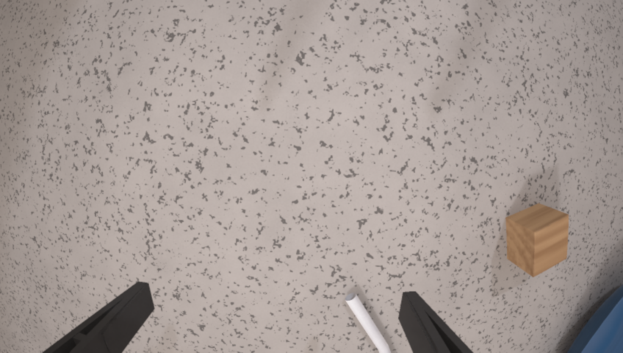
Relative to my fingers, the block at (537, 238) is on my right.
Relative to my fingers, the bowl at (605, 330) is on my right.
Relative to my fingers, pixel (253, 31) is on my left.
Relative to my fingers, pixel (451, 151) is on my right.
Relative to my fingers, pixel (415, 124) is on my right.
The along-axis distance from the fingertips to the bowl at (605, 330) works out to 0.063 meters.
